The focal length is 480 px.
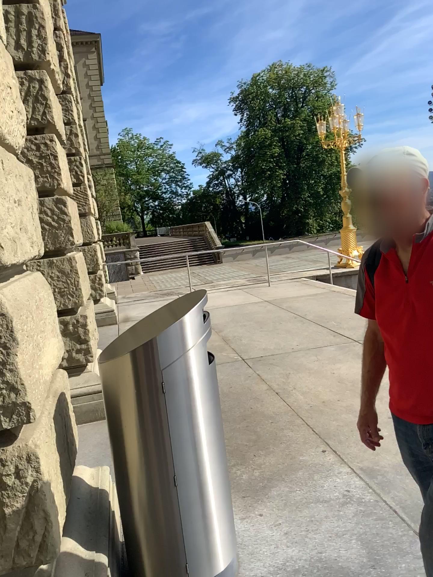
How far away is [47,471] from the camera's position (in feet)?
5.55

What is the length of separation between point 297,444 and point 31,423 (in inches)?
81.9

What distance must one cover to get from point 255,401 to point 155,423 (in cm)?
231

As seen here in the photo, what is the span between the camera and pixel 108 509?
2219 millimetres

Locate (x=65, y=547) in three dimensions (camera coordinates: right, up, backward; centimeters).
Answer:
(-58, -102, -185)

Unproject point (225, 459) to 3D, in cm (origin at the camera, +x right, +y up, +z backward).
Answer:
(7, -117, -315)

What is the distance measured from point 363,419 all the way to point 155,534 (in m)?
0.97

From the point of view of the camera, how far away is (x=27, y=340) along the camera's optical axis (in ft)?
5.98

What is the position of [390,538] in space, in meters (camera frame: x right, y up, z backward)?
(0.81, -1.20, -2.24)

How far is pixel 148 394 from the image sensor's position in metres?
1.88

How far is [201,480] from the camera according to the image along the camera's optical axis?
1975 millimetres

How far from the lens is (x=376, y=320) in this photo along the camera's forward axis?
1.55m

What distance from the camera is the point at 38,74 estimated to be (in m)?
4.00

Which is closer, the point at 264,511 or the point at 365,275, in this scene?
the point at 365,275

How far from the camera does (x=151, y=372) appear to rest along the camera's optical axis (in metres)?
1.88

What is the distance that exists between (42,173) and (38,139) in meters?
0.27

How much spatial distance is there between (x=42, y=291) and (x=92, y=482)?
1.01m

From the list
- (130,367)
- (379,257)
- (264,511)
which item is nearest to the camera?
(379,257)

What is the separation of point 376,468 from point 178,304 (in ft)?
5.51

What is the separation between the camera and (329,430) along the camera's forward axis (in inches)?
135

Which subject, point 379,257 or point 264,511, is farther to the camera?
point 264,511

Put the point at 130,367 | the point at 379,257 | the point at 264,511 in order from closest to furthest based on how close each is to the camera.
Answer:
the point at 379,257 → the point at 130,367 → the point at 264,511
